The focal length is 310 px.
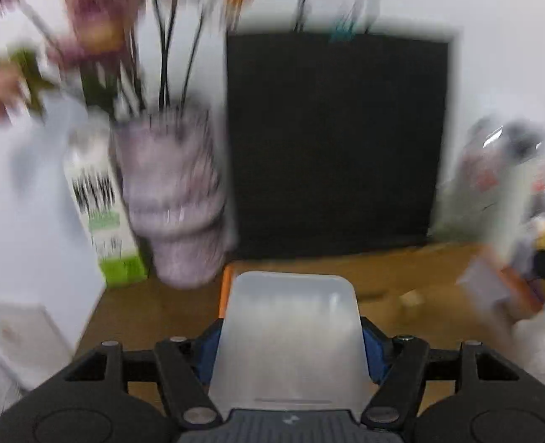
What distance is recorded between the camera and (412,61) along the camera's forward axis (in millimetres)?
277

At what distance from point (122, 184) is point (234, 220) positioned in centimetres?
16.0

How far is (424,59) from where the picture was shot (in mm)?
272

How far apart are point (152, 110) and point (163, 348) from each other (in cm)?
28.8

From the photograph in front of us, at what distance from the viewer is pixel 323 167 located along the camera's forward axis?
13.61 inches

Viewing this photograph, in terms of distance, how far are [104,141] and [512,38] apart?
2.035 feet

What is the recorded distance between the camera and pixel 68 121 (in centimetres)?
41.2

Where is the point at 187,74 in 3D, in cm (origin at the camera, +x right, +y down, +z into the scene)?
(-11.2, -19.2, 36.6)

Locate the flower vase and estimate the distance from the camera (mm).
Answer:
[174,205], 351 mm

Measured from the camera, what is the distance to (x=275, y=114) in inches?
12.54

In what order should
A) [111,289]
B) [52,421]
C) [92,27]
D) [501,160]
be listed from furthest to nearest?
[111,289]
[501,160]
[92,27]
[52,421]

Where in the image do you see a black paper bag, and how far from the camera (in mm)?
[337, 146], 334 mm

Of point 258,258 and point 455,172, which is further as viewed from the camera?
point 455,172

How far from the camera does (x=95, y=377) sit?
0.076 m

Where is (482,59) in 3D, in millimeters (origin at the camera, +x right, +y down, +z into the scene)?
(311, -257, 349)

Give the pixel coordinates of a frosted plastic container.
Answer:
(291, 343)

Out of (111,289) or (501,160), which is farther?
(111,289)

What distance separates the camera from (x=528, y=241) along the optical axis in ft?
1.163

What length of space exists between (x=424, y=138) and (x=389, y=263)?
150mm

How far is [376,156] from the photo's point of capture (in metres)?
0.334

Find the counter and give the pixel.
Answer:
(149, 318)
